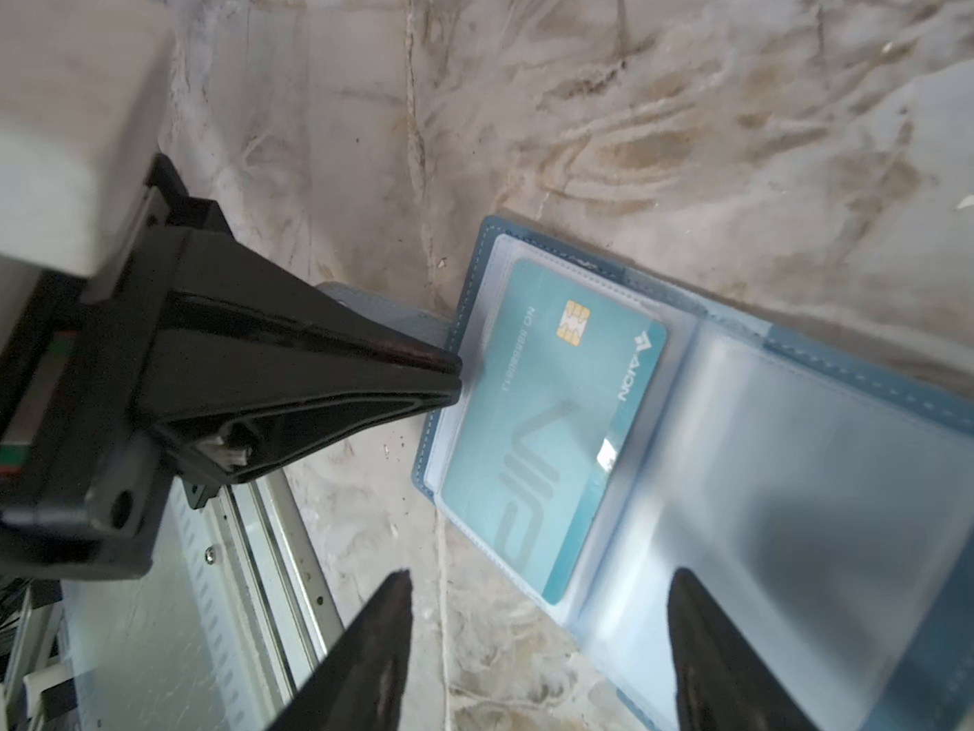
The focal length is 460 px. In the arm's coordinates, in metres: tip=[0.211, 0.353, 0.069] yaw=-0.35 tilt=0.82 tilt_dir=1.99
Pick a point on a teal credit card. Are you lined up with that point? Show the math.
Teal credit card: at (574, 348)
Where the gripper would land if lowered straight down: (625, 536)
Error right in the image: about -0.012 m
Error up in the image: about 0.049 m
Image right, in the arm's axes = (cos(yaw), sin(yaw)) = (cos(-0.35), sin(-0.35)) = (0.939, -0.343)
Image up, in the arm's axes = (-sin(yaw), cos(yaw)) = (0.343, 0.939)
Move = error right * image right + error up * image up = -0.012 * (0.939, -0.343) + 0.049 * (0.343, 0.939) = (0.006, 0.050) m
Goal = tip + move = (0.211, 0.353) + (0.006, 0.050) = (0.217, 0.403) m
Distance to move = sqrt(0.006^2 + 0.050^2) = 0.050 m
Lined up (within 0.02 m)? 0.050 >= 0.02, so no
